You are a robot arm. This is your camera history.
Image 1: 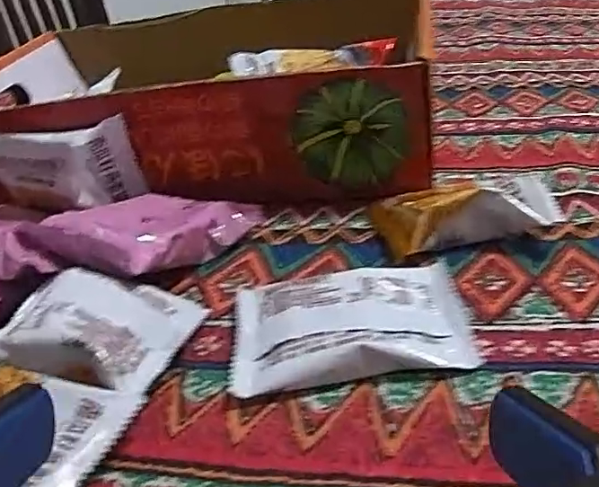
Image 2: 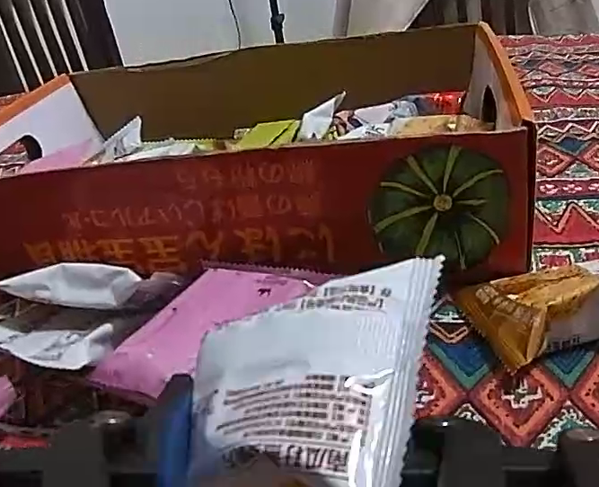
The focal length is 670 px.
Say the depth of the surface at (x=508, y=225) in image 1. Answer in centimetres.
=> approximately 27.5 cm
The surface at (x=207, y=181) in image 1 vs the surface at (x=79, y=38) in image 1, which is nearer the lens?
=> the surface at (x=207, y=181) in image 1
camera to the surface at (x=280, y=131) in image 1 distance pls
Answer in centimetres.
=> approximately 32.0 cm
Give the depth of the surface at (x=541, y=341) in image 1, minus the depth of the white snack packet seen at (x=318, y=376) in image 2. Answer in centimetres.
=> 11.7 cm
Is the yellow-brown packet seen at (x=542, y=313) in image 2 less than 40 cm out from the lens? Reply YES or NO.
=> YES
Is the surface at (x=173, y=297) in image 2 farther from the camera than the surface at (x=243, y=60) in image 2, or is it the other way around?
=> the surface at (x=243, y=60) in image 2
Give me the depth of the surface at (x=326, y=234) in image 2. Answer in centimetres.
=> approximately 27.9 cm
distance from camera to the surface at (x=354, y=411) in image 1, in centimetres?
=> approximately 21.3 cm
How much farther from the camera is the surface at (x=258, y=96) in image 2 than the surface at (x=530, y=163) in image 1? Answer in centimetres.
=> 14.3 cm
